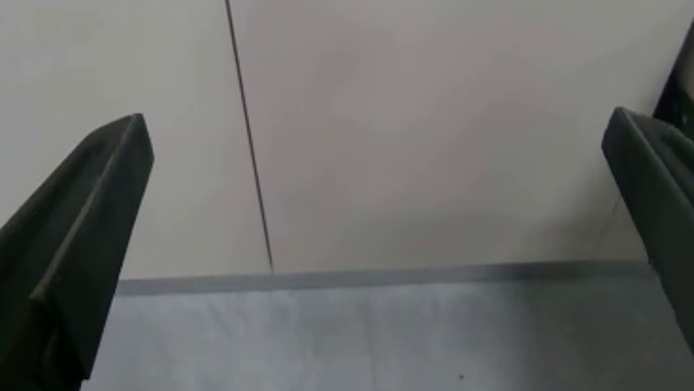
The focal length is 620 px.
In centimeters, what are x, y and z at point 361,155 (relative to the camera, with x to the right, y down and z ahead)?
(1.4, -4.2, 63.9)

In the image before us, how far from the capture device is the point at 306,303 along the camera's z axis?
0.865m

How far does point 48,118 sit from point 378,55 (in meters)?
0.310

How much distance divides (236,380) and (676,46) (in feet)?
2.043

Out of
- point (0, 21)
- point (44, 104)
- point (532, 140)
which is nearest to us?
point (0, 21)

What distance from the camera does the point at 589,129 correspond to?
0.633 m

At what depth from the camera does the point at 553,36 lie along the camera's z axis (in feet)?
1.790

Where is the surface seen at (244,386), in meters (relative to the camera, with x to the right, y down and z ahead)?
(-0.130, 0.239, 0.794)

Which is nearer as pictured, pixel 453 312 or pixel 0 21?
pixel 0 21

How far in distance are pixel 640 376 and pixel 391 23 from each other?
1.878 feet

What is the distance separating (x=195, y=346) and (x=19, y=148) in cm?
35.9

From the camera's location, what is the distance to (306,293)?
87.2cm

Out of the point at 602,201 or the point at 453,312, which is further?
the point at 453,312

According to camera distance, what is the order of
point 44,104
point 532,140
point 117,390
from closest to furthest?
point 44,104 → point 532,140 → point 117,390

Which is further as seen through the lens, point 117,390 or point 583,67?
point 117,390

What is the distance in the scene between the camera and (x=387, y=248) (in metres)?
0.762

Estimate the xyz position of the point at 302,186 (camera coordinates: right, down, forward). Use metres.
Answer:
(-0.048, -0.011, 0.668)

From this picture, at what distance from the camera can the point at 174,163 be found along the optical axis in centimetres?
62.6

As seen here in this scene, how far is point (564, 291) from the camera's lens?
87.2cm

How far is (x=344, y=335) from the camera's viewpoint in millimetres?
836

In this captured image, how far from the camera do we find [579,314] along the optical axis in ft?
2.792

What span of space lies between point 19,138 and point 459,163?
0.438m

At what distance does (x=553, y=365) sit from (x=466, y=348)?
11.1 centimetres
